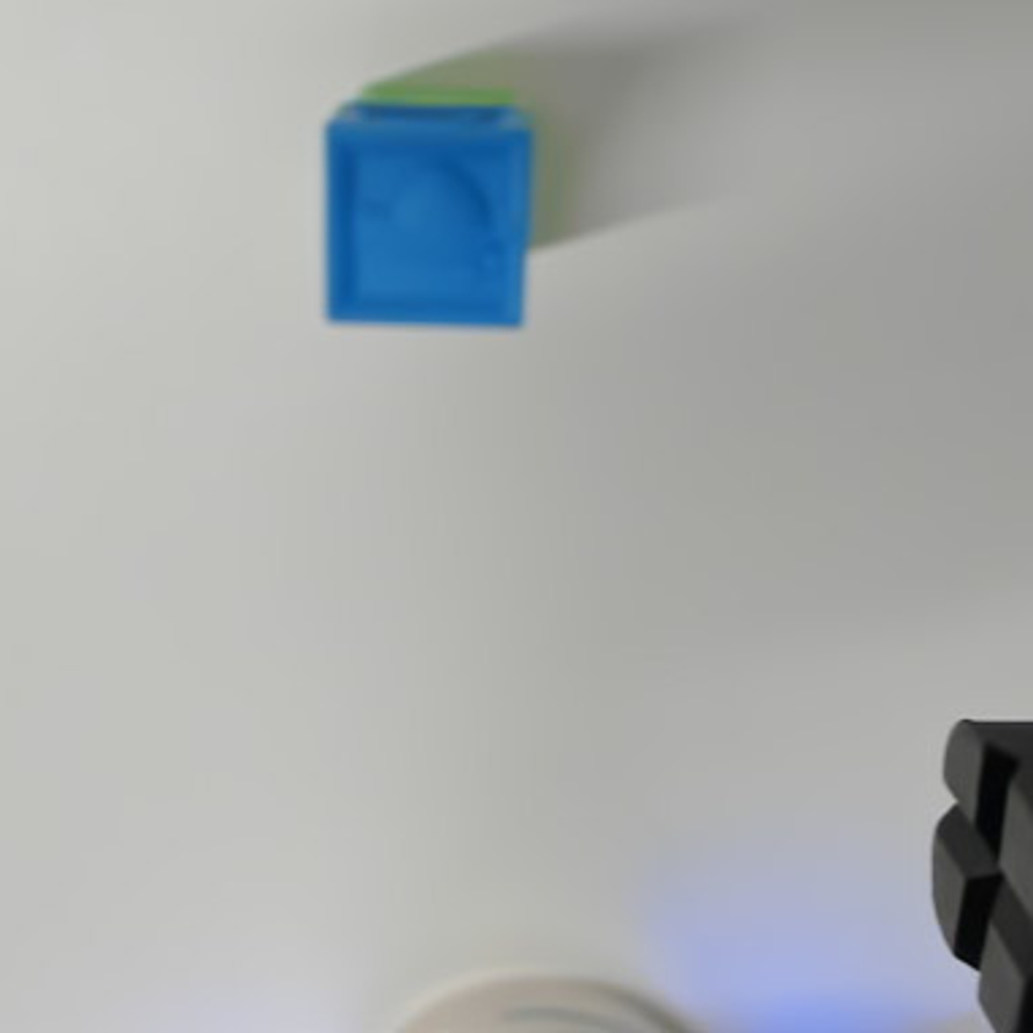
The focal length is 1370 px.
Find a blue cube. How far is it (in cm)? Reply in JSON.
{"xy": [425, 179], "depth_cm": 35.7}
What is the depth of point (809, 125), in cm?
45.2
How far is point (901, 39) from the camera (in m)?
0.444
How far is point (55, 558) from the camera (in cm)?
50.0
